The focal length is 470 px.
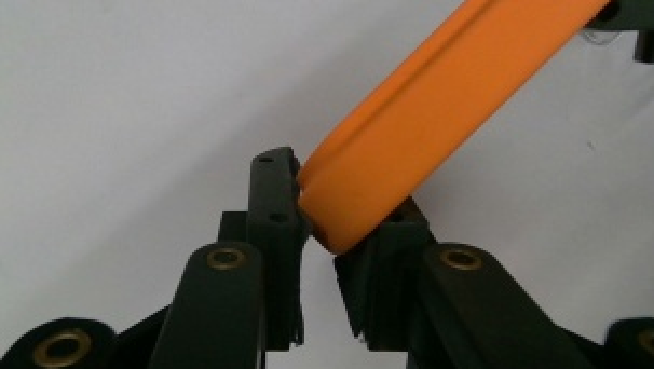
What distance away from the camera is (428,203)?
0.246 meters

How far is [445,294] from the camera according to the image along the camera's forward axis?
0.230 ft

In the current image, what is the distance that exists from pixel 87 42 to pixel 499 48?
247 mm

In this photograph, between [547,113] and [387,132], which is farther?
[547,113]

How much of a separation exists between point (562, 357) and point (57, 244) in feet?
0.787

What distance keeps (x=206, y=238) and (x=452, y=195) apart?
5.06 inches

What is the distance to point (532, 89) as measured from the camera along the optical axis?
0.265 metres

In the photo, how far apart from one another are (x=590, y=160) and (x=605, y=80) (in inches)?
1.86

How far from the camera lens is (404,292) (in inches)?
3.44

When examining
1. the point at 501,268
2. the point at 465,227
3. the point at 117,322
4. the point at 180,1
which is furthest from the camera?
the point at 180,1

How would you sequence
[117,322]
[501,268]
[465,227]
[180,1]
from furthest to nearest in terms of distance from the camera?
[180,1], [465,227], [117,322], [501,268]

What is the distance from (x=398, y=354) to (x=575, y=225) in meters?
0.112

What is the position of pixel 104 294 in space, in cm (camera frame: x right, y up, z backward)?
(-11.2, -5.5, -22.5)

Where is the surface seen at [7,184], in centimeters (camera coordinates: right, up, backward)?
(-17.1, 0.0, -23.5)

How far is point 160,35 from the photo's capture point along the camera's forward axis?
0.854ft

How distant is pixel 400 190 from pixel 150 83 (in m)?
0.207

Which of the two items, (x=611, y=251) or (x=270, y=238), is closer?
(x=270, y=238)

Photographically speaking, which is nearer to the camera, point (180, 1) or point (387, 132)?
point (387, 132)

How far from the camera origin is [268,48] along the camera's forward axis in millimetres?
262

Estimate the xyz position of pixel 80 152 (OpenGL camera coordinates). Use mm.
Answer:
(-133, 18, -242)

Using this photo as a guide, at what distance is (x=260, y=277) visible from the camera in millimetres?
72

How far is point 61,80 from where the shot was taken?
9.86 inches

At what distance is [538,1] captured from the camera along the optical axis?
0.266 ft
